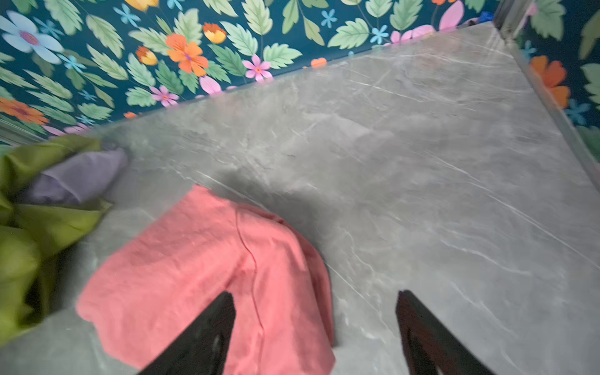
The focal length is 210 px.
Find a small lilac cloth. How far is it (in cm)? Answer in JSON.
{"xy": [73, 181], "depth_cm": 37.9}
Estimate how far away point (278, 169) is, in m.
0.35
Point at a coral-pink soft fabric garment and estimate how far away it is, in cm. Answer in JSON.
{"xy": [217, 245], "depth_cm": 23.5}
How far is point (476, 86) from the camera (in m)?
0.32
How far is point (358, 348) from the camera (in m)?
0.23
